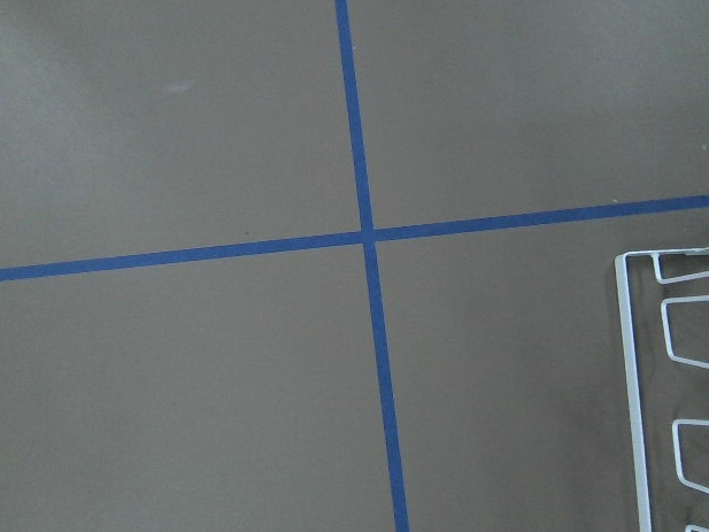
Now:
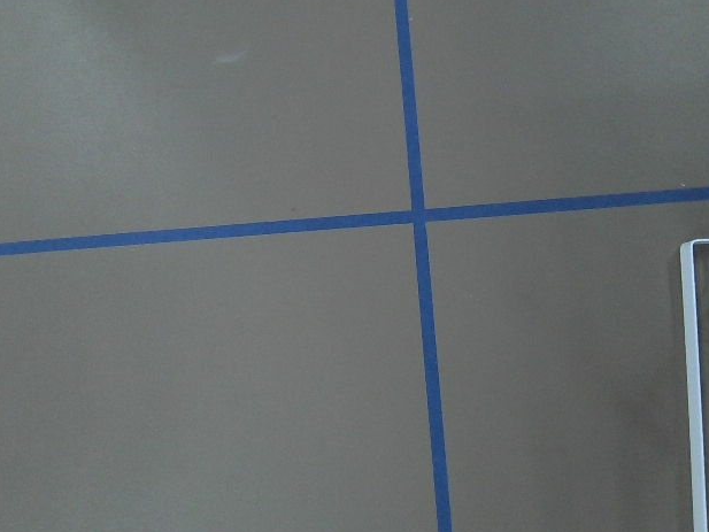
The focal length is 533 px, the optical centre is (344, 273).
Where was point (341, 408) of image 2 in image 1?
[299, 426]
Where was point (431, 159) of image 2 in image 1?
[379, 181]
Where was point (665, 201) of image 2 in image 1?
[600, 216]
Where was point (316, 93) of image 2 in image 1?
[266, 120]
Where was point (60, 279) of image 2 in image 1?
[15, 309]
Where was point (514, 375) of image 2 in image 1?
[463, 387]
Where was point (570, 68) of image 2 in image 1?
[507, 92]
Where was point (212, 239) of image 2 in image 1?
[167, 264]
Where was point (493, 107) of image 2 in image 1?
[436, 130]
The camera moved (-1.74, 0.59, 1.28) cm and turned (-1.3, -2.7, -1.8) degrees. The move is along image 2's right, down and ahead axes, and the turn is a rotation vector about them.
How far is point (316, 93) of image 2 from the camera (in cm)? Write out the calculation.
In image 1: (266, 120)
Lens distortion: small
Corrected for the turn = (266, 120) rotated by (1.3, 2.7, 1.8) degrees = (296, 106)
Shift in x = 296 - 316 = -20 px
Pixels from centre = 296 - 344 = -48 px
Depth = (focal length * move right - pixels from centre * move ahead) / shift = (533 * (-1.74) - (-48) * 1.28) / (-20) = (-927.42 - (-61.44)) / (-20) = -865.98 / (-20) = 43.3 cm
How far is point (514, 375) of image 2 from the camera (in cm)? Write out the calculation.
In image 1: (463, 387)
Lens distortion: small
Corrected for the turn = (463, 387) rotated by (1.3, 2.7, 1.8) degrees = (486, 380)
Shift in x = 486 - 514 = -28 px
Pixels from centre = 486 - 344 = 142 px
Depth = (focal length * move right - pixels from centre * move ahead) / shift = (533 * (-1.74) - 142 * 1.28) / (-28) = (-927.42 - 181.76) / (-28) = -1109.18 / (-28) = 39.6 cm
